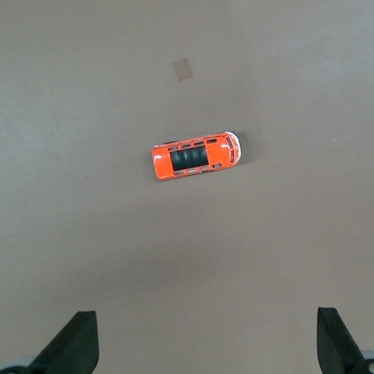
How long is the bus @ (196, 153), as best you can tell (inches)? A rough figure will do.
Roughly 5 inches
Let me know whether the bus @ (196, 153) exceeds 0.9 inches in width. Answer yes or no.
Yes
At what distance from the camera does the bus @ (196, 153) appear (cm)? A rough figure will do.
Roughly 51 centimeters
